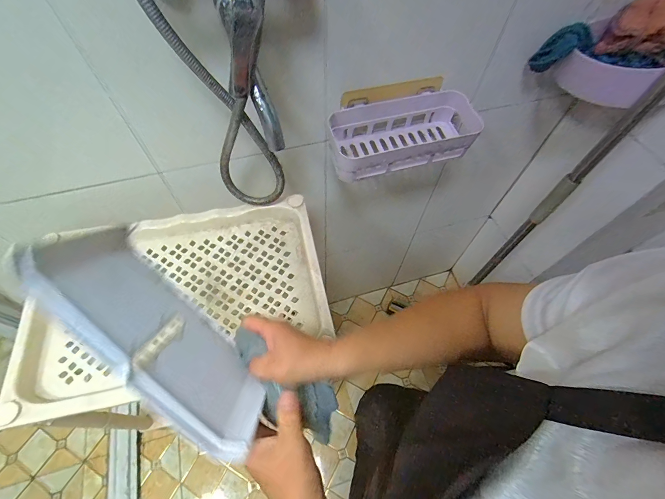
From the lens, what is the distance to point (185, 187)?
61.0cm

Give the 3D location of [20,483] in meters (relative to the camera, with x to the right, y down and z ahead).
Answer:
(-1.059, 0.795, 1.081)

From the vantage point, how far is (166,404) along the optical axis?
24.5cm

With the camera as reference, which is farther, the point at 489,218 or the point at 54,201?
the point at 489,218

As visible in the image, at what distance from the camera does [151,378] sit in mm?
247

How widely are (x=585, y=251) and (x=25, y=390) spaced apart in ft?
4.117

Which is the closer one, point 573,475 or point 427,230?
point 573,475

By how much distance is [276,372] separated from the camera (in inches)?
12.82

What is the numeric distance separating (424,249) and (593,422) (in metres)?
1.149

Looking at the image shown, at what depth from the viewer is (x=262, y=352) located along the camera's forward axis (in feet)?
1.121

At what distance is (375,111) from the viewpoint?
0.570m

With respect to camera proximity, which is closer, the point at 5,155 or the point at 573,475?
the point at 573,475

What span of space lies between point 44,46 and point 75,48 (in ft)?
0.132

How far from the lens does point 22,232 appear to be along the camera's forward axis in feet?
1.971

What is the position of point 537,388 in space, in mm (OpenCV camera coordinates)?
(138, 94, 214)

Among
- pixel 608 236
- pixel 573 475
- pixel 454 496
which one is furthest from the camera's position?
pixel 608 236

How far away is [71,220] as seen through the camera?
2.061ft

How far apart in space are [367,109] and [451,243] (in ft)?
2.729

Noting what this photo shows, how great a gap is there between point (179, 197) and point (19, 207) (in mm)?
268

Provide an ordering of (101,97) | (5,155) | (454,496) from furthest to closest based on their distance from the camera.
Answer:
(5,155) → (101,97) → (454,496)

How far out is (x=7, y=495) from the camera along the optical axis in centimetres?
107.1

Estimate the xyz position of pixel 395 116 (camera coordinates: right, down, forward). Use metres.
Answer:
(0.117, -0.247, 0.593)

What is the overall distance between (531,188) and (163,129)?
0.974 m
